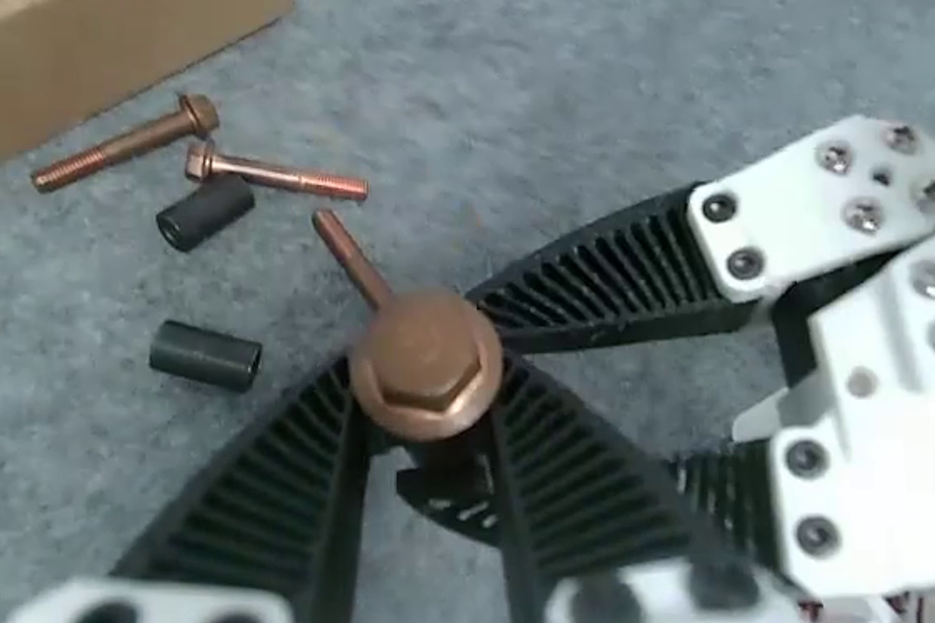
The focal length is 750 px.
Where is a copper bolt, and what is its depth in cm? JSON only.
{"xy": [207, 162], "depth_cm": 30.4}
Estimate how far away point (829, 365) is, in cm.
11.5
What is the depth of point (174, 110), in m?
0.333
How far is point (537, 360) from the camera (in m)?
0.311
